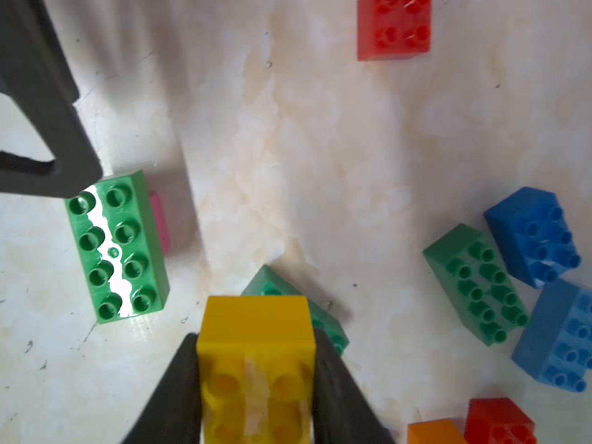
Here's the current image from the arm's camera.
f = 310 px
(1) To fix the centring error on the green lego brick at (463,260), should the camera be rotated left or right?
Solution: right
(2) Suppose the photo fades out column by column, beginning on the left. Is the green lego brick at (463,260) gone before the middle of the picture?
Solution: no
